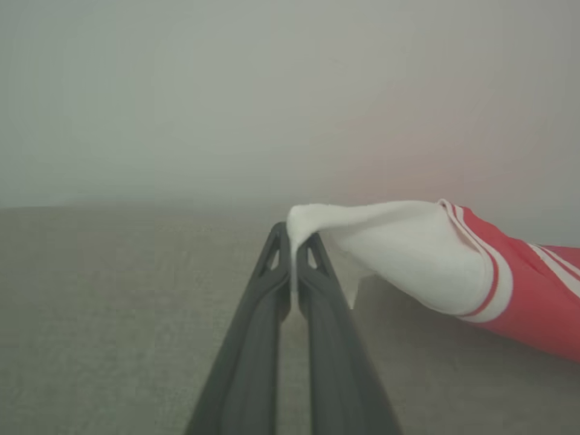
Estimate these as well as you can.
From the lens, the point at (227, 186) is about 47 cm away.
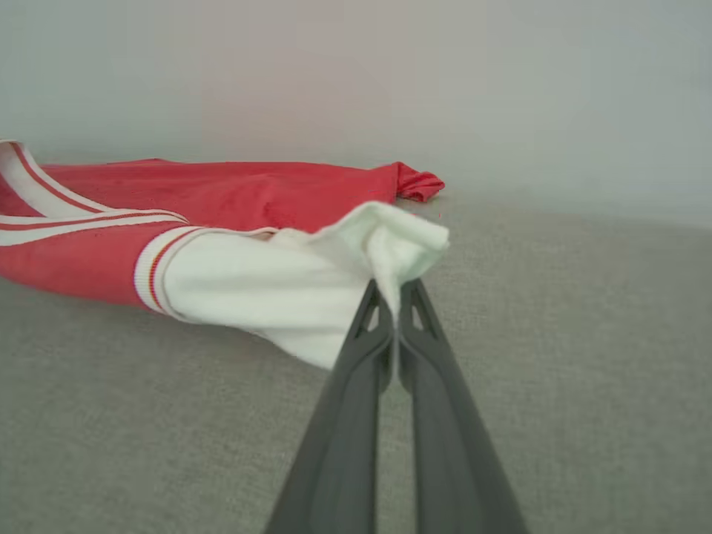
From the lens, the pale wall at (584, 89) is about 34 cm away.
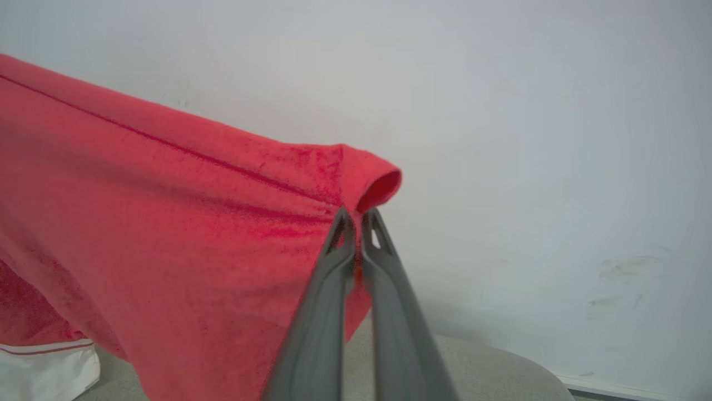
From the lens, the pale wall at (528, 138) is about 35 cm away.
